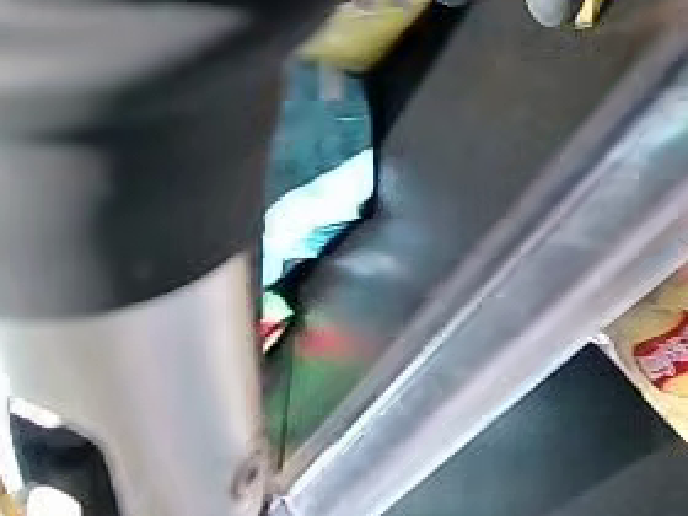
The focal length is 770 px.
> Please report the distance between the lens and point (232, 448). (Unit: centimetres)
Around 8.4 cm.
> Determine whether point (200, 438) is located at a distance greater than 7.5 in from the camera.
Nope.
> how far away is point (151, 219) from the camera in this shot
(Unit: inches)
Around 2.5 in.
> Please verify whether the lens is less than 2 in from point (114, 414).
Nope.
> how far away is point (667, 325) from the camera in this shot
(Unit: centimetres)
Around 50.4 cm.
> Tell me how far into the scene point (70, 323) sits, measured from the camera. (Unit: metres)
Around 0.069 m.
